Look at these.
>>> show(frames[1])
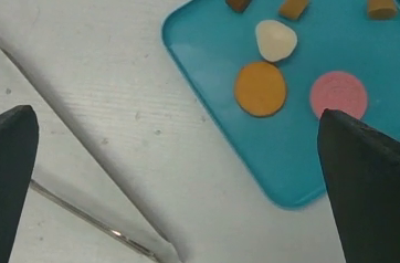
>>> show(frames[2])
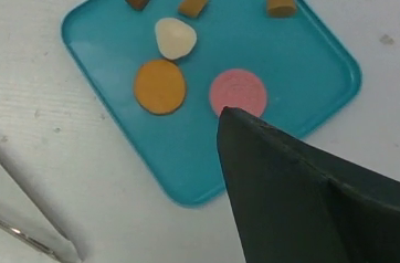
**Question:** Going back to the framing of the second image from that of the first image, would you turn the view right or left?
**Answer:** Right.

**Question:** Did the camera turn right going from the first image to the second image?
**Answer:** Yes.

